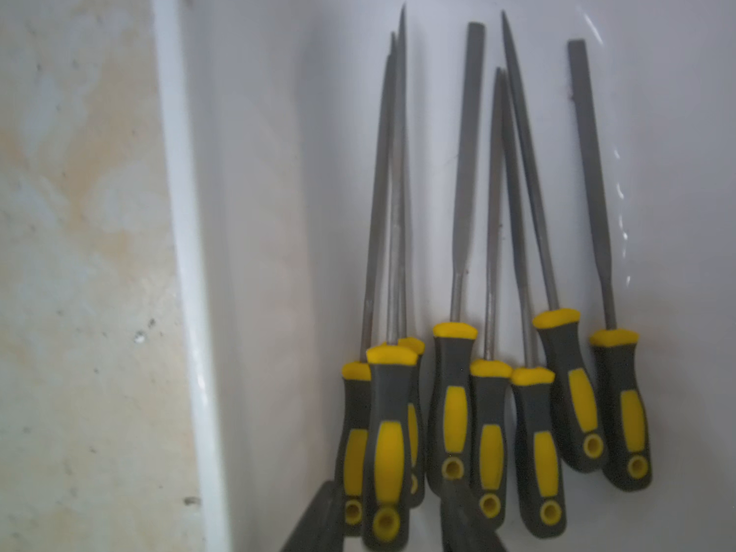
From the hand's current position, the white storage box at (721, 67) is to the right.
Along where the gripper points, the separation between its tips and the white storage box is 7 cm.
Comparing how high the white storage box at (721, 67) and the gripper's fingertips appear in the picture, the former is higher.
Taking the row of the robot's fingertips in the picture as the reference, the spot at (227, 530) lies below it.
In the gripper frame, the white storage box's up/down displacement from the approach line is 10 cm up.
